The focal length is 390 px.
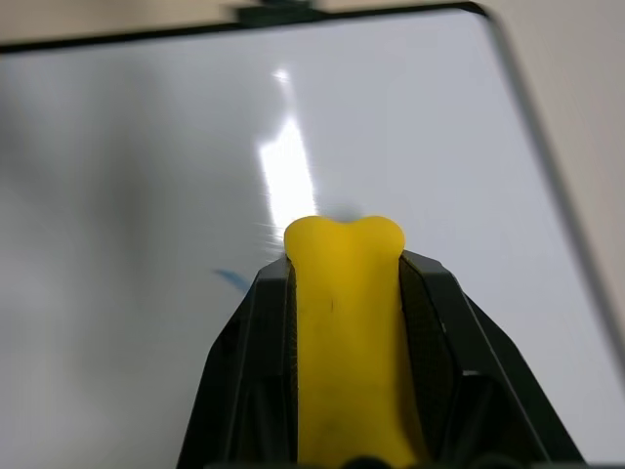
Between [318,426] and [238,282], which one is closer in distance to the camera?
[318,426]

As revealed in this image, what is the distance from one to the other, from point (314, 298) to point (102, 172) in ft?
0.251

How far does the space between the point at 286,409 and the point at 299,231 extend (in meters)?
0.046

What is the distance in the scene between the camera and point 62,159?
0.114 m

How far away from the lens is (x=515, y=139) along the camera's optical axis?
134 millimetres

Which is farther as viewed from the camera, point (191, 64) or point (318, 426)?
point (191, 64)

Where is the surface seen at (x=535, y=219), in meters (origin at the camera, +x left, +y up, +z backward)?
(-0.076, 0.005, -0.128)

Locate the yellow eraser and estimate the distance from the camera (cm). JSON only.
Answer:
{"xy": [347, 331], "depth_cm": 8.4}

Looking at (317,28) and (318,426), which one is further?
(317,28)

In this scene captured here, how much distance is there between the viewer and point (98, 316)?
106 millimetres

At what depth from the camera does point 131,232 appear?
11.3 centimetres

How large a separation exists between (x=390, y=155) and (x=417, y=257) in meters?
0.048

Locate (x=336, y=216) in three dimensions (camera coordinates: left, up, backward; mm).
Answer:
(-9, 6, -124)

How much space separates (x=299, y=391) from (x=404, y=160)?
8.4cm

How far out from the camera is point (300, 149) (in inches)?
4.96

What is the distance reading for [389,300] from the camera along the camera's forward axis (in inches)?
3.52

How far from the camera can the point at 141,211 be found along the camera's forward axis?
0.115 m

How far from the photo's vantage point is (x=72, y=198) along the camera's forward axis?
0.112m
